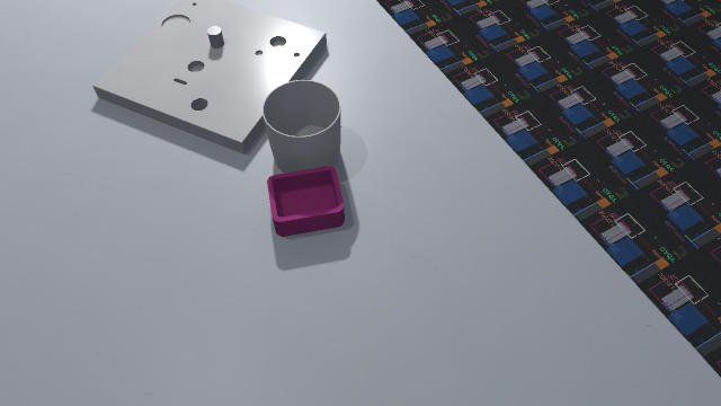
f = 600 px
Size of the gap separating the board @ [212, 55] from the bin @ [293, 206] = 6 centimeters
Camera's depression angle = 55°
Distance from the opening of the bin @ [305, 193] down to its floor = 2 centimeters
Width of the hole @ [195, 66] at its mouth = 2 centimeters
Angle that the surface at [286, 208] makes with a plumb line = 90°
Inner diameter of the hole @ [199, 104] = 2 centimeters
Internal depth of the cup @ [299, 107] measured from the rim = 7 centimeters
